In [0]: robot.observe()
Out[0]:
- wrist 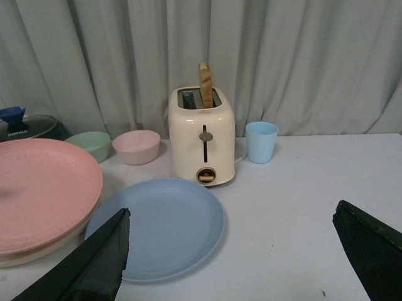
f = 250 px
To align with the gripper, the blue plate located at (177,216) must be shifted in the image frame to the right.
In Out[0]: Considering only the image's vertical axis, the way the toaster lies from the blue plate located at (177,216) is up.
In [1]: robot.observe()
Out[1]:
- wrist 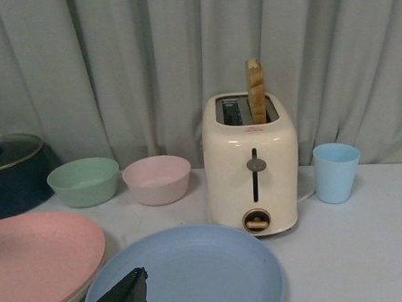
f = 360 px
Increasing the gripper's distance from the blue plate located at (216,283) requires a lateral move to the right.
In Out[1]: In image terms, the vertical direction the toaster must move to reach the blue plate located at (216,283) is down.
